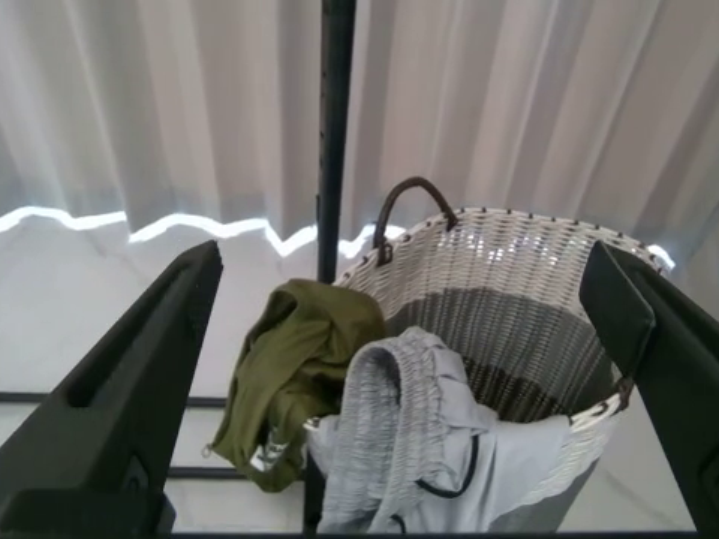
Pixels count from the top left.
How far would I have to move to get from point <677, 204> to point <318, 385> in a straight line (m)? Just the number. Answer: 1.321
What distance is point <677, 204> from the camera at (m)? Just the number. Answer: 1.330
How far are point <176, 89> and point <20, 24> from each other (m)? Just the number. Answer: 0.344
